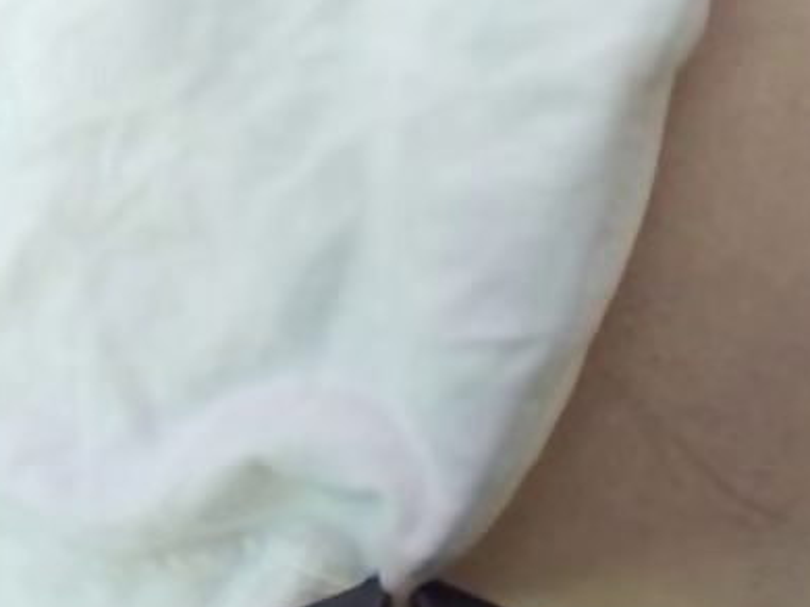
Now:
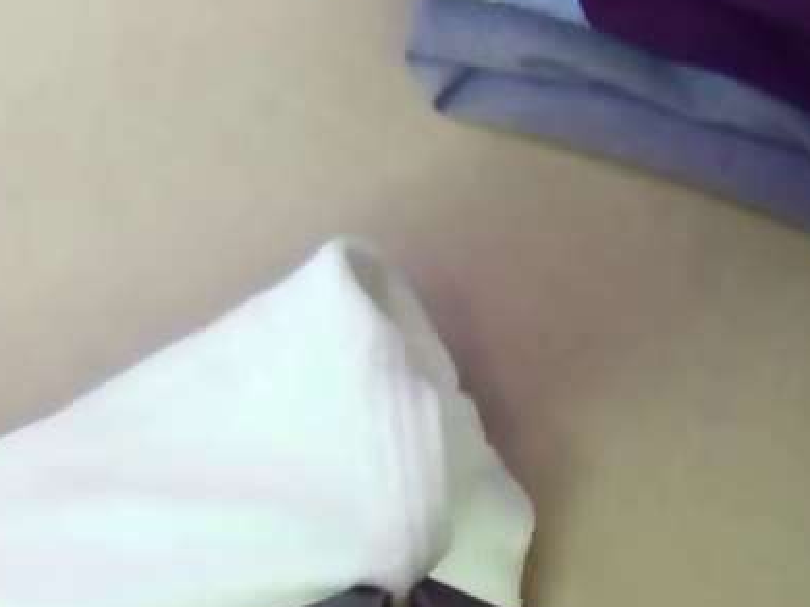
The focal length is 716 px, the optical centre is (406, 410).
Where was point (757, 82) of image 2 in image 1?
out of view
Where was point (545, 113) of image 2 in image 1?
out of view
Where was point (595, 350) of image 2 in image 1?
out of view
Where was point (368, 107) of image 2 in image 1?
out of view
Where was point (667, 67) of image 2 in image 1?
out of view
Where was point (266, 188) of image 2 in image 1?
out of view
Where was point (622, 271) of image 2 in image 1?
out of view
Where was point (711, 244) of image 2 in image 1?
out of view
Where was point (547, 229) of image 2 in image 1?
out of view
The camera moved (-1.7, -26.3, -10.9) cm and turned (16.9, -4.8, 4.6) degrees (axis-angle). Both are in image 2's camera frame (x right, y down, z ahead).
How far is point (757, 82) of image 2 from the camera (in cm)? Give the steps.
Match in image 1: out of view, so can't triangulate
Estimated depth ≈ 13.4 cm
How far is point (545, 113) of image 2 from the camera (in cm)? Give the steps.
Match in image 1: out of view, so can't triangulate
Estimated depth ≈ 16.5 cm
